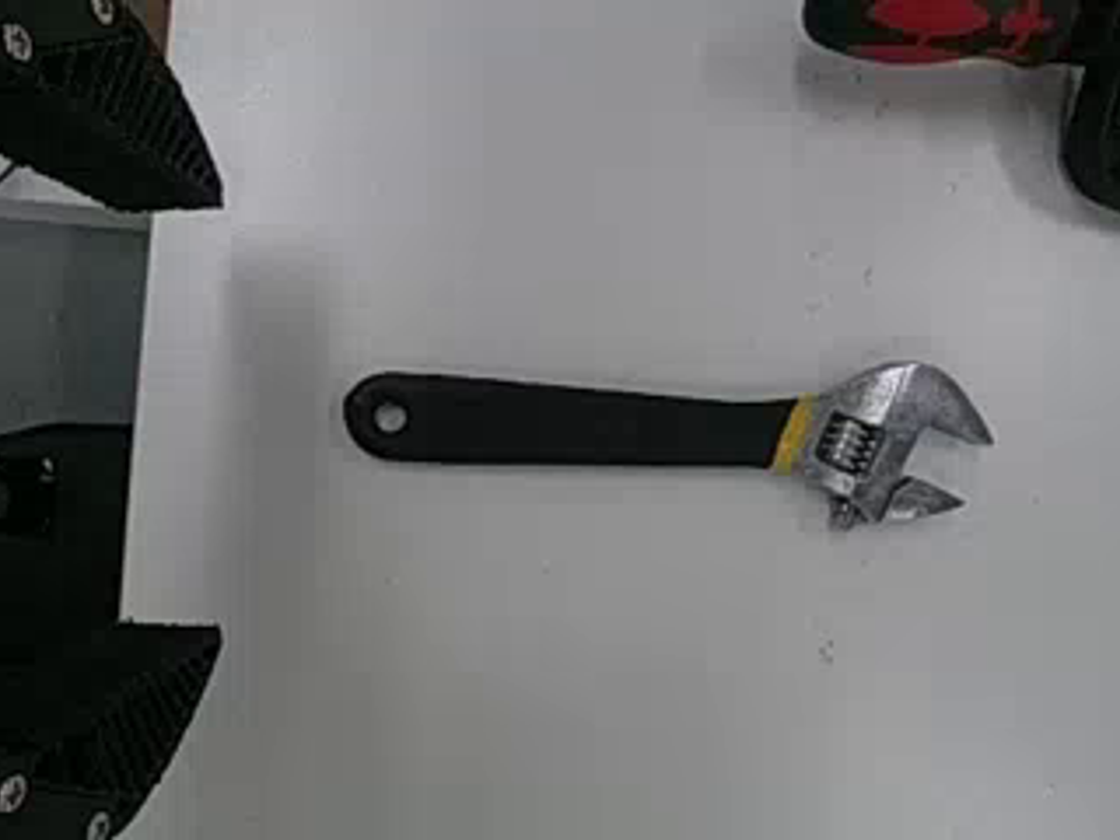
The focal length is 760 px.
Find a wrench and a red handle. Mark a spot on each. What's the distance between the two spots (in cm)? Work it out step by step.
Wrench: pixel (834, 435), depth ≈ 22.7 cm
Red handle: pixel (869, 40), depth ≈ 21.4 cm
Difference across the image ≈ 11.3 cm
Depth difference = 22.7 - 21.4 = 1.3 cm
Distance = sqrt(difference across the image^2 + depth difference^2) = sqrt(11.3^2 + 1.3^2) = 11.4 cm
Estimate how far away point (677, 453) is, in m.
0.226
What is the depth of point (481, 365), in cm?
22.9
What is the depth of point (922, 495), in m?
0.228
